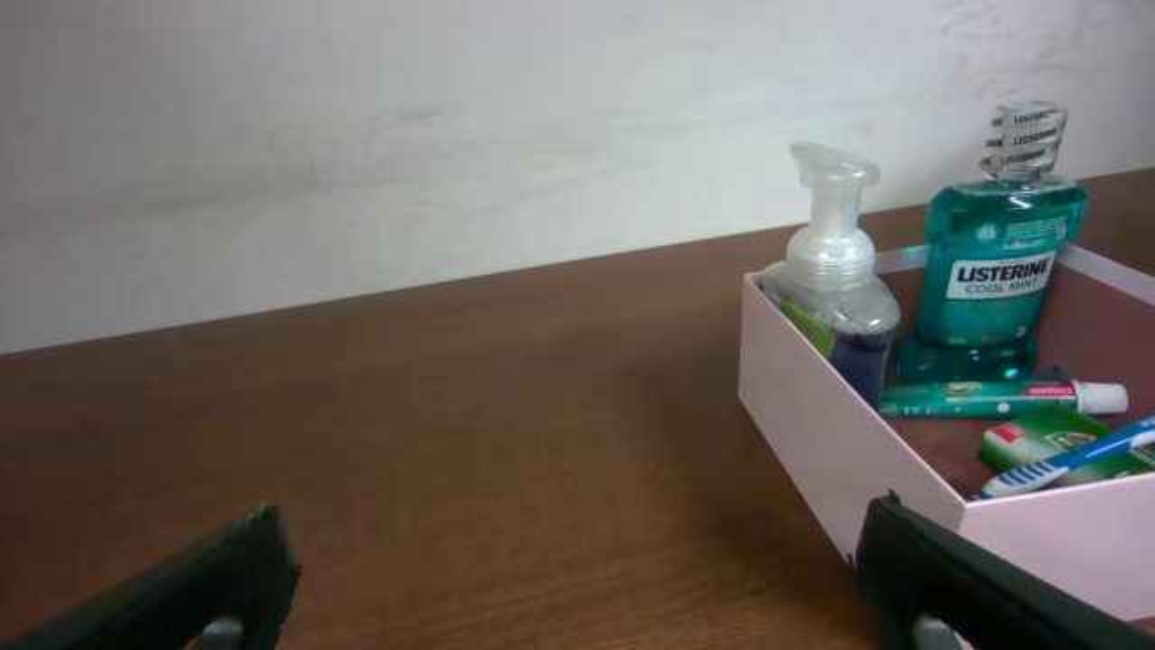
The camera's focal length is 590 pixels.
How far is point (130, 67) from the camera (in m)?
0.487
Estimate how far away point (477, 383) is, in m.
0.448
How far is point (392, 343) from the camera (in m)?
0.515
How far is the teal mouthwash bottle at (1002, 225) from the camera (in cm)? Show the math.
True size ≈ 16.1 cm
Edges: (971, 380), (1028, 104)
Apparent size = sqrt((1028 - 971)^2 + (380 - 104)^2) = 282 px
Depth = focal length * true size / apparent size = 590 * 16.1 / 282 = 33.7 cm
